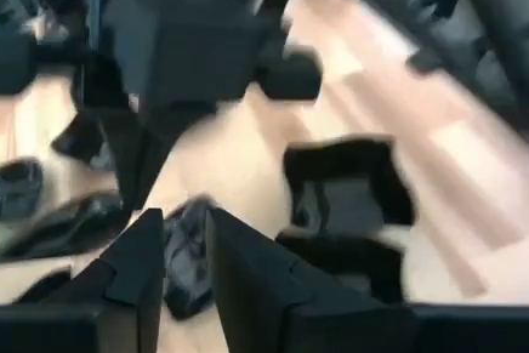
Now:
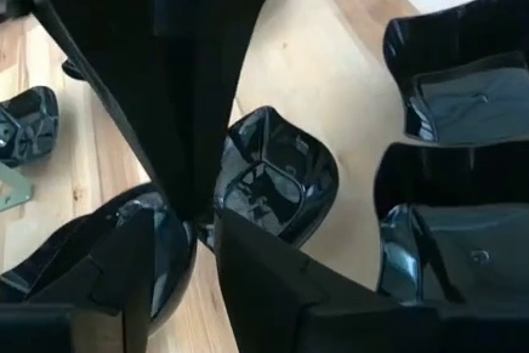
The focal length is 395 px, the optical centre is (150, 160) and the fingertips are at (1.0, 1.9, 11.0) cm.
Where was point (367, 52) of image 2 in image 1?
[274, 161]
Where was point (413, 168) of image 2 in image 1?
[295, 246]
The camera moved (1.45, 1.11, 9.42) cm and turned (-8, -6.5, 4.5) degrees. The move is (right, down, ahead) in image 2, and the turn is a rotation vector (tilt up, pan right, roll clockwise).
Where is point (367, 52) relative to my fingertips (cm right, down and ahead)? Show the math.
Same point in image 1: (274, 161)
Lens distortion: small
Without the rotation = (274, 161) rotated by (8, 6.5, -4.5) degrees = (325, 92)
Shift in x = 325 - 367 = -42 px
Pixels from centre = 325 - 150 = 175 px
Depth = (focal length × move right - pixels from centre × move ahead) / shift = (395 × 1.45 - 175 × 9.42) / (-42) = (572.75 - 1648.5) / (-42) = -1075.75 / (-42) = 25.6 cm
Right of the camera = (x - centre x) × depth / focal length = (367 - 150) × 25.6 / 395 = 14.1 cm
Down from the camera = (y - centre y) × depth / focal length = (52 - 160) × 25.6 / 395 = -7.0 cm
Offset = (right, down, depth) - fingertips = (14.1, -7.0, 25.6) - (1.0, 1.9, 11.0) = (13.1, -8.9, 14.6) cm
Between the fingers? no
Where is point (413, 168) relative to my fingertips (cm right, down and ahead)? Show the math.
Same point in image 1: (295, 246)
Lens distortion: small
Without the rotation = (295, 246) rotated by (8, 6.5, -4.5) degrees = (349, 179)
Shift in x = 349 - 413 = -64 px
Pixels from centre = 349 - 150 = 199 px
Depth = (focal length × move right - pixels from centre × move ahead) / shift = (395 × 1.45 - 199 × 9.42) / (-64) = (572.75 - 1874.58) / (-64) = -1301.83 / (-64) = 20.3 cm
Right of the camera ≈ 13.7 cm
Down from the camera ≈ 0.4 cm
Offset = (right, down, depth) - fingertips = (13.7, 0.4, 20.3) - (1.0, 1.9, 11.0) = (12.7, -1.5, 9.3) cm
Between the fingers? no
